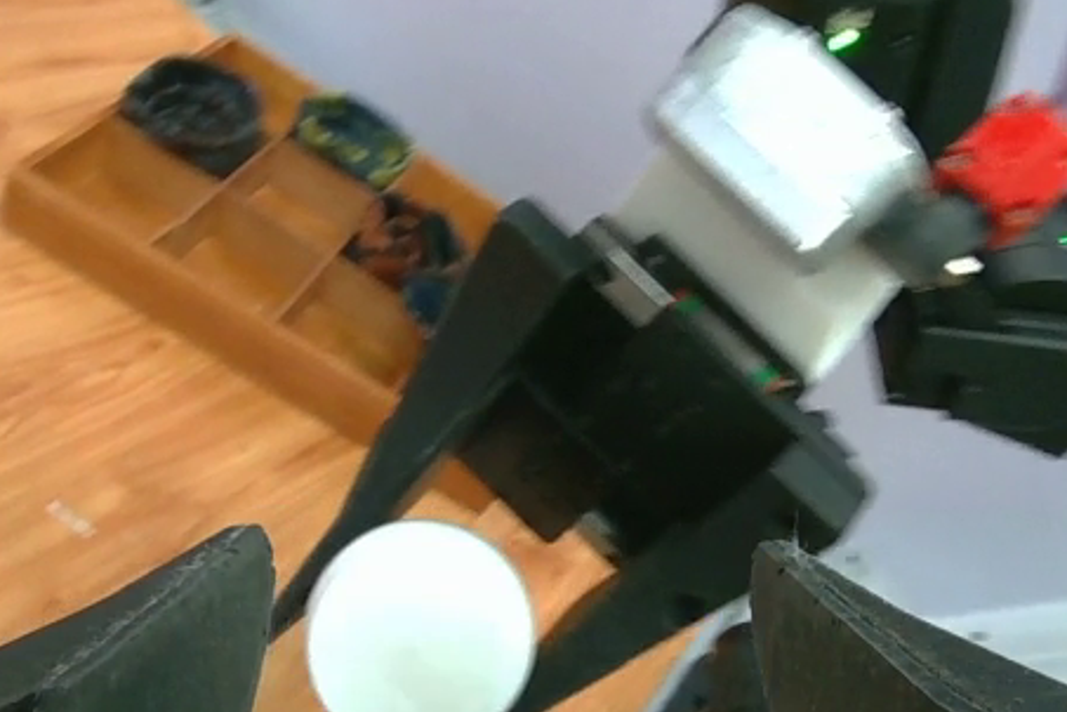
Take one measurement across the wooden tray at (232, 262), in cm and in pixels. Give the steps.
True span ≈ 22.9 cm
Edges: (98, 116), (401, 307)
Apparent span = √((401 − 98)² + (307 − 116)²) = 358 px
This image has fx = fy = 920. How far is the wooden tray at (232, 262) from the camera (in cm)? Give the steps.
Depth = focal length × true span ÷ apparent span = 920 × 22.9 ÷ 358 = 58.8 cm
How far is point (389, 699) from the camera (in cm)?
17.7
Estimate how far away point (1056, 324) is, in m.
0.249
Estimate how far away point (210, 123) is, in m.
0.613
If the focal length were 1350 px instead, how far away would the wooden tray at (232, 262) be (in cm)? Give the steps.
Depth = focal length × true span ÷ apparent span = 1350 × 22.9 ÷ 358 = 86.4 cm
